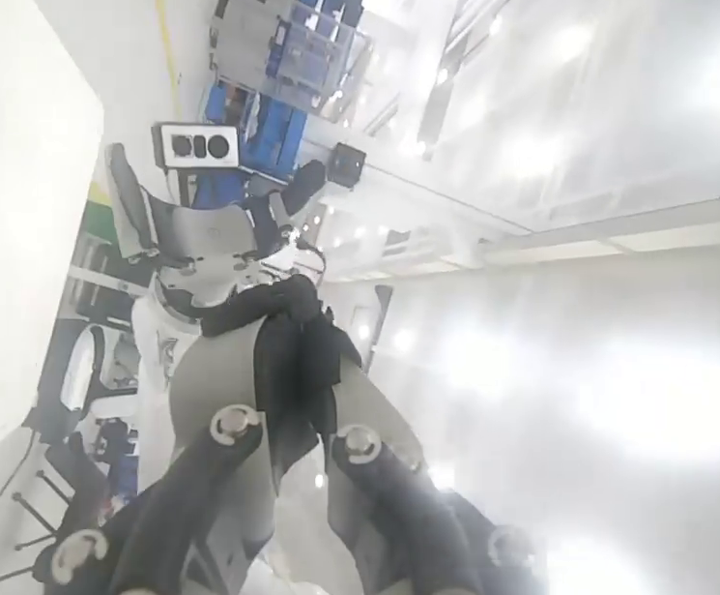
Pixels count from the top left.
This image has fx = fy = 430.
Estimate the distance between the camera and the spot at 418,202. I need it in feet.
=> Around 16.6 feet.
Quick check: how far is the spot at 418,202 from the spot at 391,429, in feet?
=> Around 16.8 feet.
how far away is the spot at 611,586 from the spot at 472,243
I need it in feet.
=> Around 11.3 feet.
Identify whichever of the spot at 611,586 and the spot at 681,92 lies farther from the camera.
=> The spot at 681,92.
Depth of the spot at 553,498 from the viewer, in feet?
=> Around 10.5 feet.
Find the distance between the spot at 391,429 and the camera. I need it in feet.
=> Around 0.3 feet.
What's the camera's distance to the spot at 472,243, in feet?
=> Around 16.8 feet.
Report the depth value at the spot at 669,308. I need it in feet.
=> Around 10.0 feet.
